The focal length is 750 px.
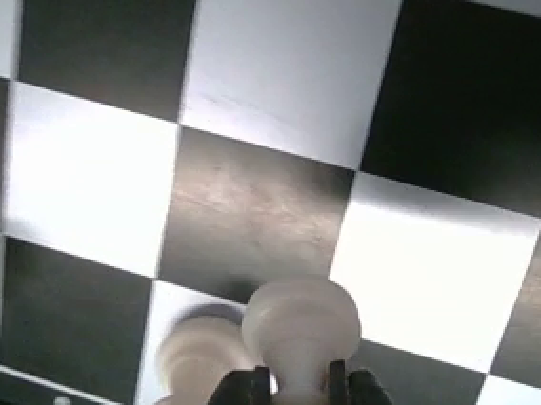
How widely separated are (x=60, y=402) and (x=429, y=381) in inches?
3.02

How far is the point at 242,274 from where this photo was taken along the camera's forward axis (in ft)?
0.452

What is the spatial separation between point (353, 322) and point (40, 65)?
0.233ft

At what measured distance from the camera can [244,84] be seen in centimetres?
12.3

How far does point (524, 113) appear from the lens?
11.5cm

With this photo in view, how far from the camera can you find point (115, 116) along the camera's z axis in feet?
0.429

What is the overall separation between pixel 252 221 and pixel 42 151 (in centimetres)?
4.1

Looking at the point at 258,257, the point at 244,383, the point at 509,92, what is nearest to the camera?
the point at 244,383

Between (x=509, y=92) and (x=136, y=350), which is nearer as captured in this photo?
(x=509, y=92)

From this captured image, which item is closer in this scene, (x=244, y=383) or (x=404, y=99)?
(x=244, y=383)

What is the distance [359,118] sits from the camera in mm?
121

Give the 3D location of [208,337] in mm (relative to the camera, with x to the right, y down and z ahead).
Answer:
(-11, 25, 139)

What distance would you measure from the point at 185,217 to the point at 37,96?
3.4 cm

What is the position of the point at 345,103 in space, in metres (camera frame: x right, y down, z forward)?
(0.012, -0.016, 0.121)

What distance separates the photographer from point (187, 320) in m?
0.144

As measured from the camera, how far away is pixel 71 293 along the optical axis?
14.8 centimetres

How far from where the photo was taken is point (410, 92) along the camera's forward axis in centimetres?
11.8
